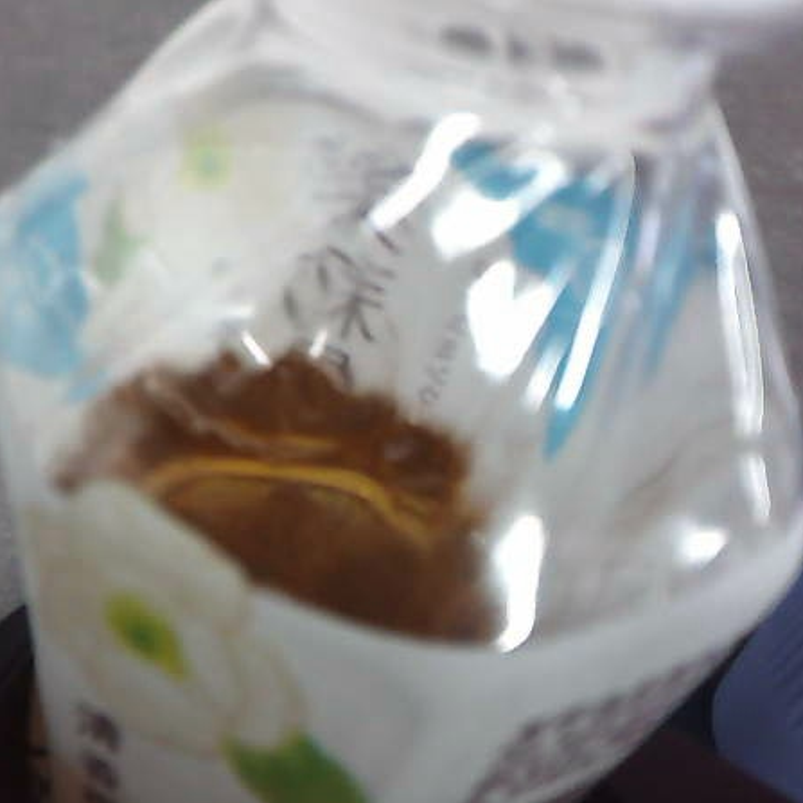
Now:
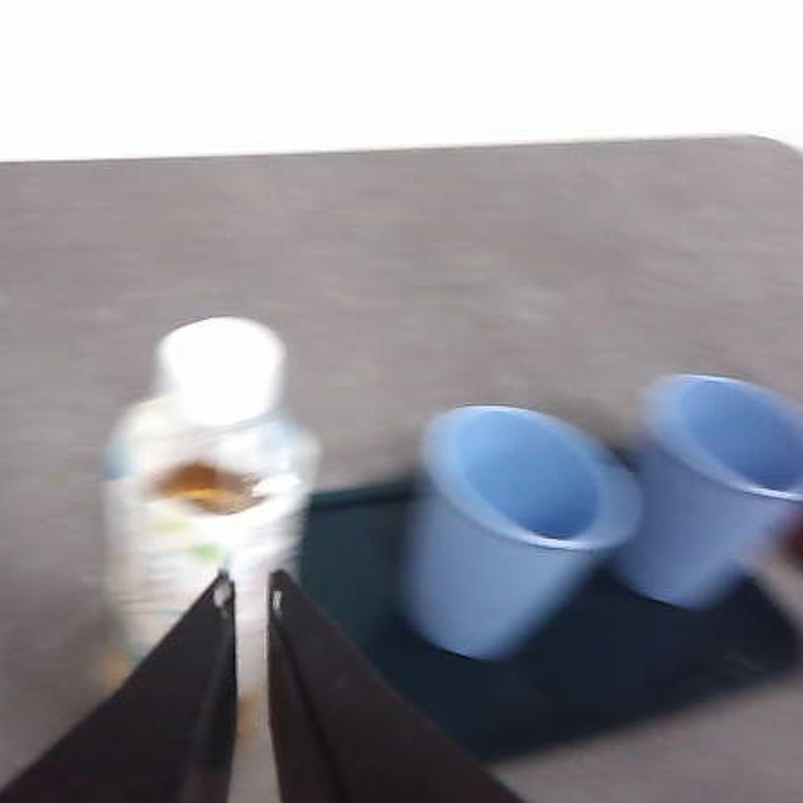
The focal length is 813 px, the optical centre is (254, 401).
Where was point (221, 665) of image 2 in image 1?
on the gripper
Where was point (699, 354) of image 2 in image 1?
out of view
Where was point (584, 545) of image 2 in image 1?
out of view
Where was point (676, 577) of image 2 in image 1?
out of view
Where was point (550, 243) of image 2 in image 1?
out of view
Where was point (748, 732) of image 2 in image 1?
out of view
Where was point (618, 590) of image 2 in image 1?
out of view
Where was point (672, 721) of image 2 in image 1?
out of view
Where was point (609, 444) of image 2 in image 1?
out of view
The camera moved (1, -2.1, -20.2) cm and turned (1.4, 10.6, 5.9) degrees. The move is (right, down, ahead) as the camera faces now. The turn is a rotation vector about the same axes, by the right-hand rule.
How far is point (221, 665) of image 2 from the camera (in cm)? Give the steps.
In image 1: it moves with the camera, so can't triangulate
Estimated depth: about 9.9 cm
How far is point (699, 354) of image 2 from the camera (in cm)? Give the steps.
In image 1: out of view, so can't triangulate
Estimated depth: about 64.4 cm
